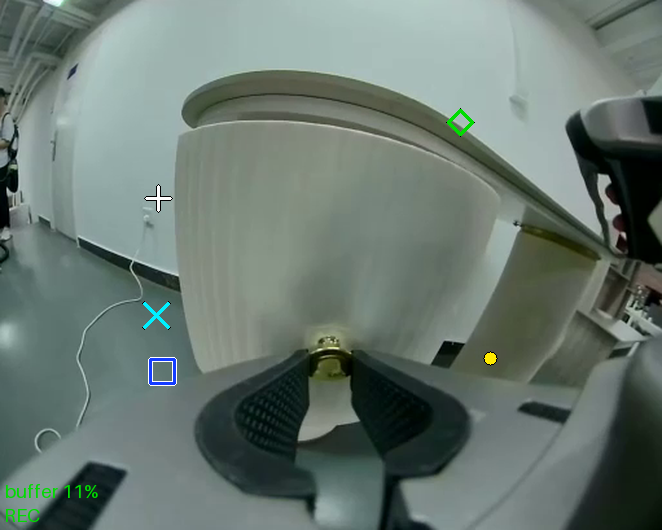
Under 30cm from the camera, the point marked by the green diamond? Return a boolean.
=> False
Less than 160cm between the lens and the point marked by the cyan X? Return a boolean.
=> True
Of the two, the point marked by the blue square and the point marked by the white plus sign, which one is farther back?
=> point marked by the white plus sign
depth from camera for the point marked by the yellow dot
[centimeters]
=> 52.6
